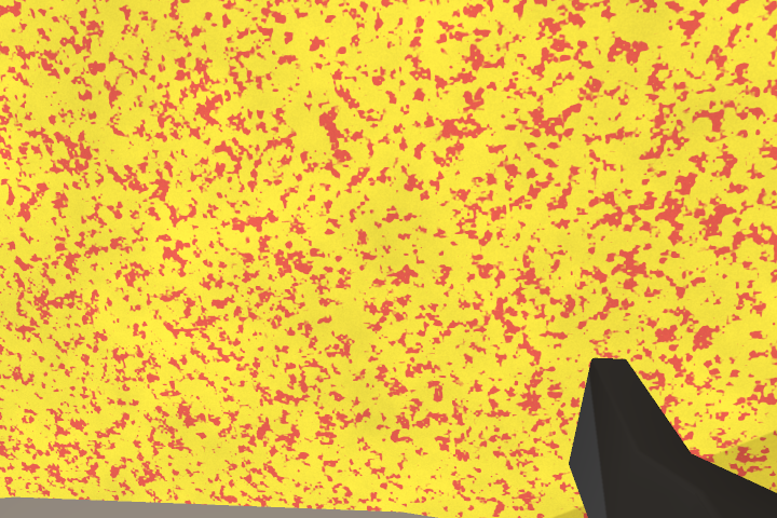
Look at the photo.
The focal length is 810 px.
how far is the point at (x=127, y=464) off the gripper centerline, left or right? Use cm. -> 9cm left
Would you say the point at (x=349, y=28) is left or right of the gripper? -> right
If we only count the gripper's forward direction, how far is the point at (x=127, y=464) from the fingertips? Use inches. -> 8in
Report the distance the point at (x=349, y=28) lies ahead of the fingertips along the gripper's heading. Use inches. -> 8in
